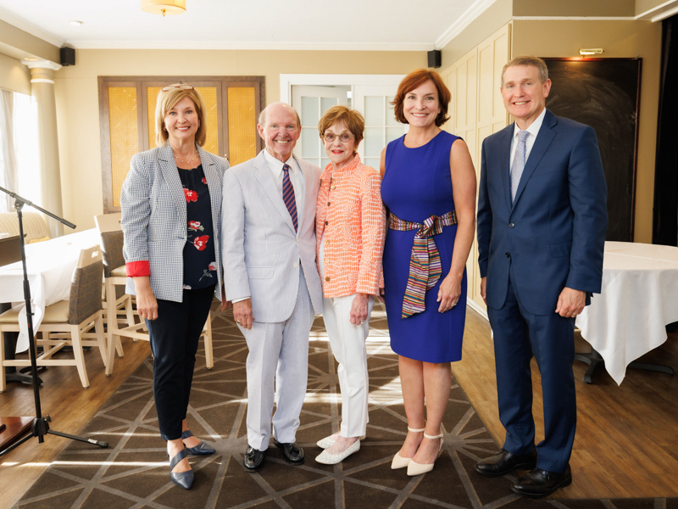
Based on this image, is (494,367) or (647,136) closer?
(494,367)

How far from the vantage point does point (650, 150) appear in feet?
15.4

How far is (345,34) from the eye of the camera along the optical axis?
6.48 meters

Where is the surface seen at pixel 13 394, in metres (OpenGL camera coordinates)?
(-2.03, -0.87, -3.27)

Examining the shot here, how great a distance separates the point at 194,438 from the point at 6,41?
5130mm

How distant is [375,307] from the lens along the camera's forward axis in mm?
5742

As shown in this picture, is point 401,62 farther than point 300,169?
Yes

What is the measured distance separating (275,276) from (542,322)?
3.54 feet

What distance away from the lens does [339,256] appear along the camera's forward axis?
2178 mm

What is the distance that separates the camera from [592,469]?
7.63 ft

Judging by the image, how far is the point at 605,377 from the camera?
3514mm

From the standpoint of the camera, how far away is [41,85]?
647 centimetres

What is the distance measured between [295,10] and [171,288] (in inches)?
170

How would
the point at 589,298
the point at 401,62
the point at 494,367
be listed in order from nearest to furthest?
the point at 589,298 → the point at 494,367 → the point at 401,62

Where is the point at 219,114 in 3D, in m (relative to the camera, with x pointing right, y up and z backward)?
(-1.60, 1.87, -6.98)

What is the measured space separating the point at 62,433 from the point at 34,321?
95 centimetres

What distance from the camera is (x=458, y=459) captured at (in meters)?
2.42

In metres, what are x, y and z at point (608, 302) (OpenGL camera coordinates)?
(1.60, -0.28, -3.11)

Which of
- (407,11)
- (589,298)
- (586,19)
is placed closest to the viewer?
(589,298)

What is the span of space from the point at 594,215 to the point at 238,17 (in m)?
4.95

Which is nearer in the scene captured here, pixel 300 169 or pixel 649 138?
pixel 300 169

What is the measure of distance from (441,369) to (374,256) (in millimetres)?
567

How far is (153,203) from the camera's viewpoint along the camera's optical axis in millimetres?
2092
